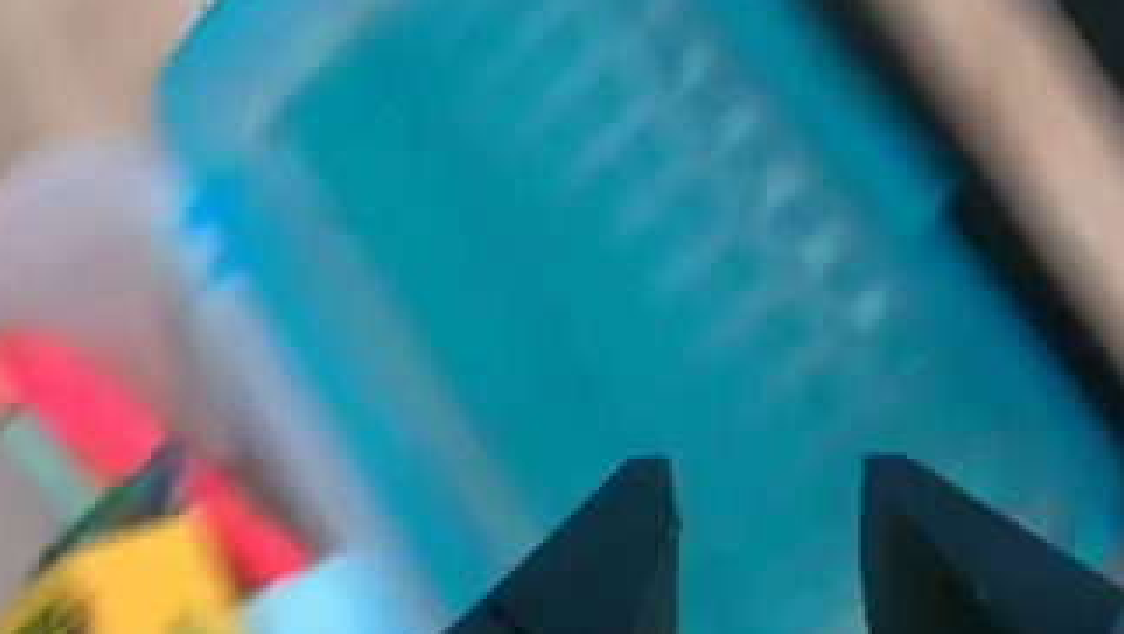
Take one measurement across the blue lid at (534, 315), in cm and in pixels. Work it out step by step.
Actual size ≈ 15.7 cm
Opposite edges: (347, 444), (869, 85)
Size in the image = √((869 - 347)² + (444 - 85)²) = 634 px
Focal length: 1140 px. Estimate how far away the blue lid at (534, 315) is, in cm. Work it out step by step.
Depth = focal length × actual size / size in the image = 1140 × 15.7 / 634 = 28.2 cm
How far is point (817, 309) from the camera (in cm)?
26.1
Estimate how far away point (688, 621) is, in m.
0.27
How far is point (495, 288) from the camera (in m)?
0.28
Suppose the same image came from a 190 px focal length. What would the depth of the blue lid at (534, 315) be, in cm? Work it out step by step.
Depth = focal length × actual size / size in the image = 190 × 15.7 / 634 = 4.7 cm
